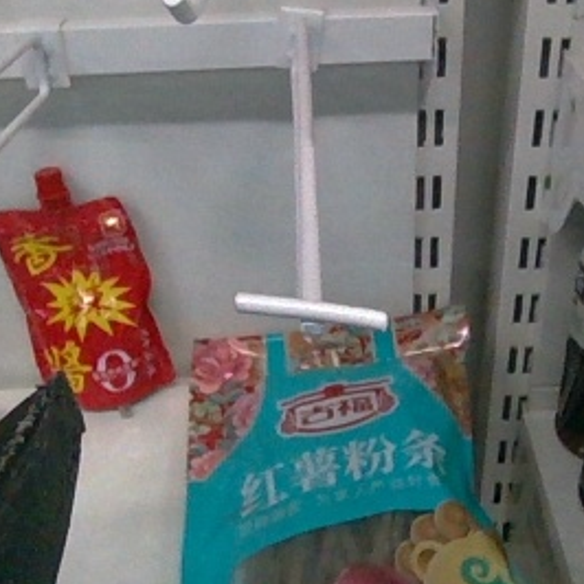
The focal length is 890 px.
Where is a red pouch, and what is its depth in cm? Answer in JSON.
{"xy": [77, 266], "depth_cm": 58.9}
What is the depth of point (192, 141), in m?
0.564
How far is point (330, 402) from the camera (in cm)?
56.8
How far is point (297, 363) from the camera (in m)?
0.621
